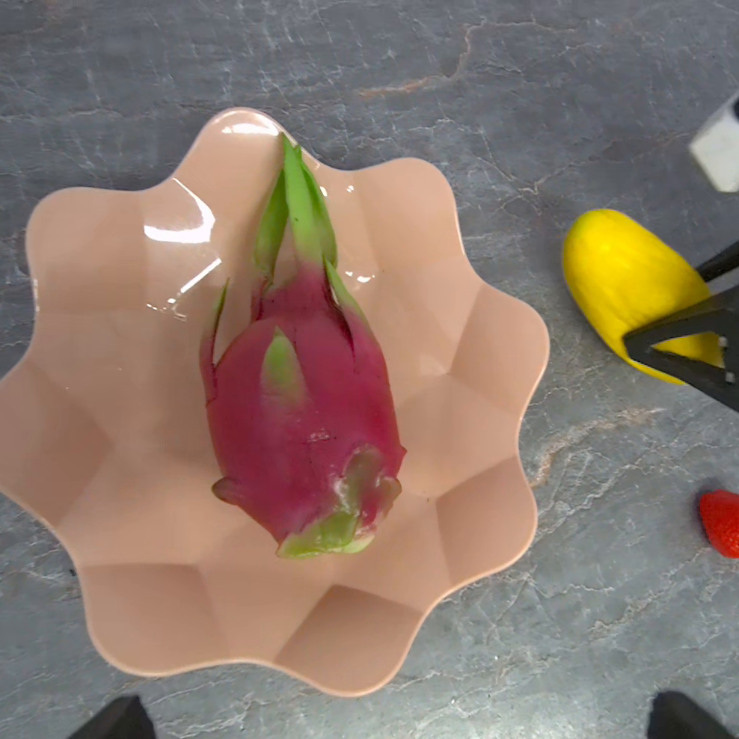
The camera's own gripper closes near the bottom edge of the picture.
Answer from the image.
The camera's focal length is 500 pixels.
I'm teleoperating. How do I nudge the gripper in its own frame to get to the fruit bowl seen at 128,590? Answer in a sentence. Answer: You'd move 10.6 cm to the left, 6.1 cm down and 10.4 cm forward.
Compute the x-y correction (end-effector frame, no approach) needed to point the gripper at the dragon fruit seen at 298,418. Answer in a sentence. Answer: The gripper is lined up with the dragon fruit seen at 298,418 once it moves 3.2 cm to the left and 0.5 cm up.
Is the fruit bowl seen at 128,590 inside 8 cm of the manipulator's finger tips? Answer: No.
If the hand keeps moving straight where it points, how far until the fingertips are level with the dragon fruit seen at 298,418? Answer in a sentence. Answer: The fingertips would draw level with the dragon fruit seen at 298,418 after a forward move of 12.3 cm.
